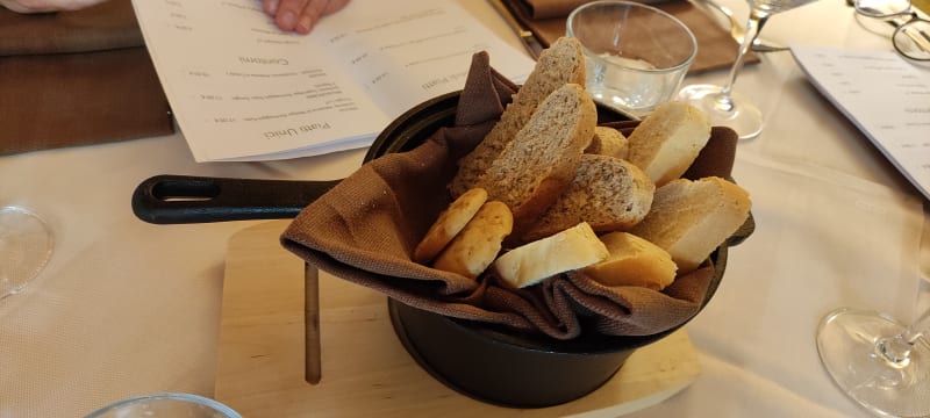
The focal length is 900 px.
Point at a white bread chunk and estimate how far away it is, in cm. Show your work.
Pixel: (522, 108)
Edges: (451, 193), (578, 42)
Size in pixels = √((578 − 451)² + (193 − 42)²) = 197 px
True size ≈ 11.0 cm
Depth = focal length × true size ÷ size in pixels = 900 × 11.0 ÷ 197 = 50.3 cm
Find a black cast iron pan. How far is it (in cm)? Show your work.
Pixel: (283, 193)
Edges: (140, 217), (624, 116)
Size in pixels = √((624 − 140)² + (217 − 116)²) = 494 px
True size ≈ 24.1 cm
Depth = focal length × true size ÷ size in pixels = 900 × 24.1 ÷ 494 = 43.9 cm
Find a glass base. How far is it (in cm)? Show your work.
Pixel: (723, 112)
Edges: (682, 88), (762, 128)
Size in pixels = √((762 − 682)² + (128 − 88)²) = 89 px
True size ≈ 7.2 cm
Depth = focal length × true size ÷ size in pixels = 900 × 7.2 ÷ 89 = 72.8 cm
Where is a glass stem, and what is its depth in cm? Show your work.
Pixel: (742, 57)
Edges: (721, 109), (759, 11)
Size in pixels = √((759 − 721)² + (109 − 11)²) = 105 px
True size ≈ 8.4 cm
Depth = focal length × true size ÷ size in pixels = 900 × 8.4 ÷ 105 = 72.0 cm
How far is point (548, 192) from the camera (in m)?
0.463
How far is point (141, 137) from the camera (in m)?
0.600
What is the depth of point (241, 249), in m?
0.539
